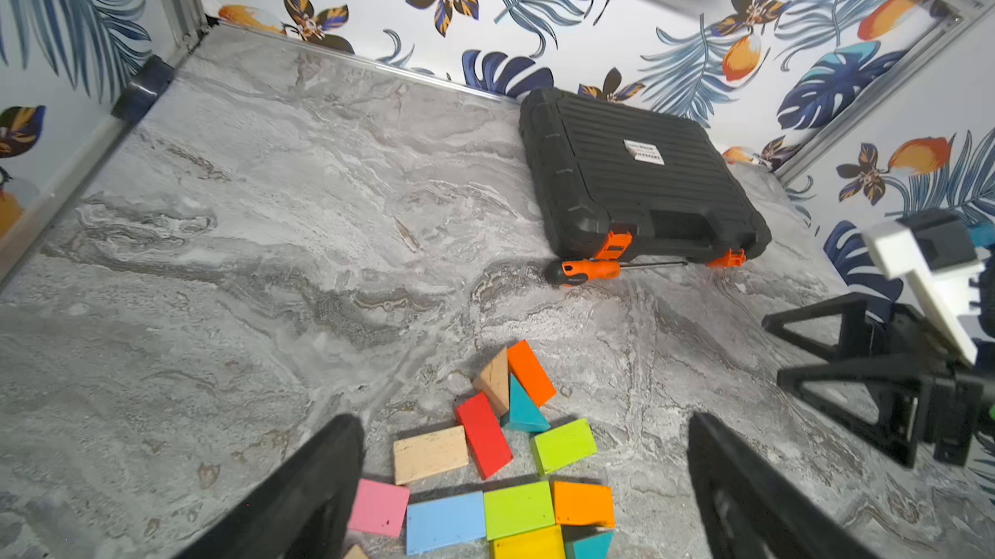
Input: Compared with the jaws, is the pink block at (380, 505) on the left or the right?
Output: left
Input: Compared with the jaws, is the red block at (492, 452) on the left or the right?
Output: left
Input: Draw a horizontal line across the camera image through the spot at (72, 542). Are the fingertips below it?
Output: no
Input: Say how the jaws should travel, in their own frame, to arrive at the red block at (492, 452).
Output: left by 3.1 cm, down by 22.9 cm and forward by 14.6 cm
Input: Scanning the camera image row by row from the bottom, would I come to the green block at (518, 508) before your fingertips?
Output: yes
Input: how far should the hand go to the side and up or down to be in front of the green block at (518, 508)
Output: left by 0.7 cm and down by 25.3 cm
